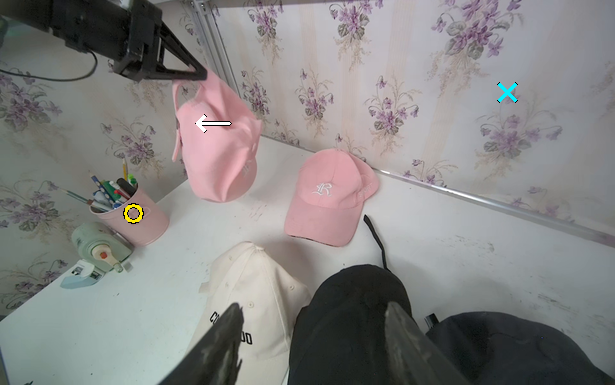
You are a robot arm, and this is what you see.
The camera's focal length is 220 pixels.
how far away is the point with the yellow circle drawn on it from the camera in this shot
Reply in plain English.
45.4 centimetres or so.
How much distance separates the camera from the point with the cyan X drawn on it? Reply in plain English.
The depth is 38.4 centimetres.
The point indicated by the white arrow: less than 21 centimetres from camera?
no
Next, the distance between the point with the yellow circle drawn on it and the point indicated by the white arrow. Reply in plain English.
27.5 centimetres
